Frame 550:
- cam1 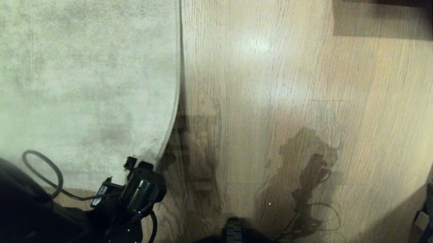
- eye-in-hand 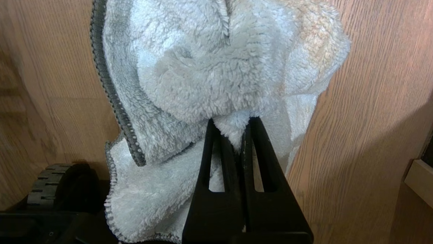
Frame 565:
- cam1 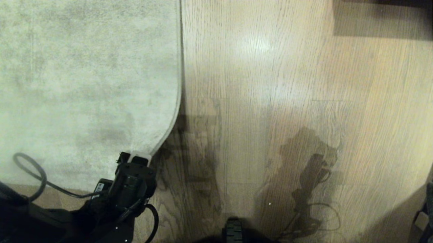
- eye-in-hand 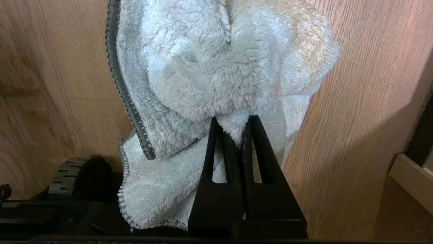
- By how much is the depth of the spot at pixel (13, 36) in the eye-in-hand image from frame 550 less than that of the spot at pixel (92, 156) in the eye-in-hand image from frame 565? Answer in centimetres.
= 10.7
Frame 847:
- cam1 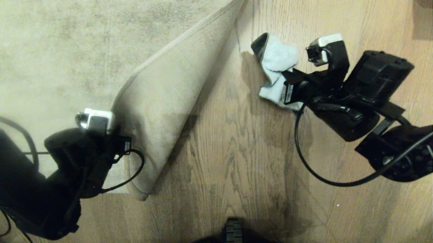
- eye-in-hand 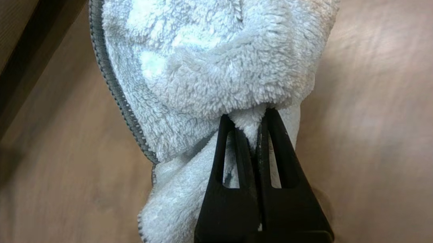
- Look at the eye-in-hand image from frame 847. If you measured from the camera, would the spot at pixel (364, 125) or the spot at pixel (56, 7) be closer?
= spot at pixel (364, 125)
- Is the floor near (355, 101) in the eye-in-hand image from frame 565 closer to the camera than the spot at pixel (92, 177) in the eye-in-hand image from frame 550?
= Yes.
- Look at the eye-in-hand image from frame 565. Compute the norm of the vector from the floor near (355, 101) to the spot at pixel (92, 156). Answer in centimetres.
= 60.9
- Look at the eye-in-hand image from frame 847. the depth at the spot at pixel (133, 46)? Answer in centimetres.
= 10.3
